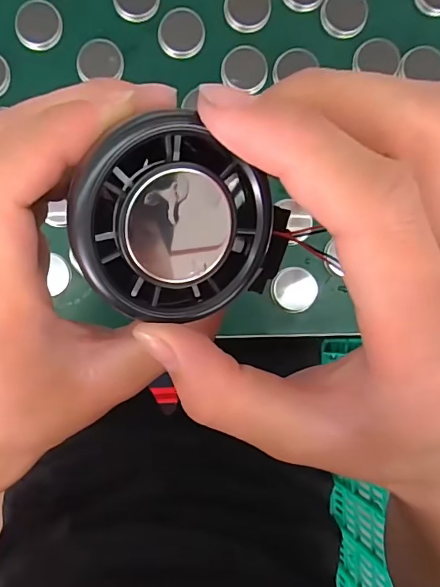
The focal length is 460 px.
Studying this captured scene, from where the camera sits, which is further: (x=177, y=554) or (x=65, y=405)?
(x=177, y=554)

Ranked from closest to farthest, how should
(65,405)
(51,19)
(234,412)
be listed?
1. (234,412)
2. (65,405)
3. (51,19)

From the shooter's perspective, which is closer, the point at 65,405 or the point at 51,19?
the point at 65,405

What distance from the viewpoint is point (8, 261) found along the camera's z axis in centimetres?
11.8

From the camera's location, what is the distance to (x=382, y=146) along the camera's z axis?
113mm

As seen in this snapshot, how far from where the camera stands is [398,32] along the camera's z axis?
36.1 centimetres

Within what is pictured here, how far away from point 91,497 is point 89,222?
348 mm

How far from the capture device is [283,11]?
0.35 metres

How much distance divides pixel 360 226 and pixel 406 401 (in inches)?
1.93

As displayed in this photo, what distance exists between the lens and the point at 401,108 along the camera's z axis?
112 mm

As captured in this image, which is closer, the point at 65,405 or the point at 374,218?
the point at 374,218

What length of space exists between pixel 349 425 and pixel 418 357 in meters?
0.03

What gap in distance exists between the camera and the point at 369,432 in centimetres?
13.4

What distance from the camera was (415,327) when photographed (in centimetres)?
11.3

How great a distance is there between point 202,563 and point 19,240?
0.917 feet

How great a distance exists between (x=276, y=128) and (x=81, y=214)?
49 millimetres

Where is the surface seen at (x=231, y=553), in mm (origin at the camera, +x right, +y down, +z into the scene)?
(8, 189, 315)

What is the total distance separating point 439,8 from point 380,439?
342 mm

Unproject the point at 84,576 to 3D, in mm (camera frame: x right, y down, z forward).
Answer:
(-92, 194, 283)

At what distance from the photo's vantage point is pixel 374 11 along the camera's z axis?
357 millimetres

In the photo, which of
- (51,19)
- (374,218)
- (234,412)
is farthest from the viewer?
(51,19)

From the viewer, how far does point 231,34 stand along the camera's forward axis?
34.1 cm

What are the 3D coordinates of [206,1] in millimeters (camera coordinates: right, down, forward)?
(-13, -191, 340)
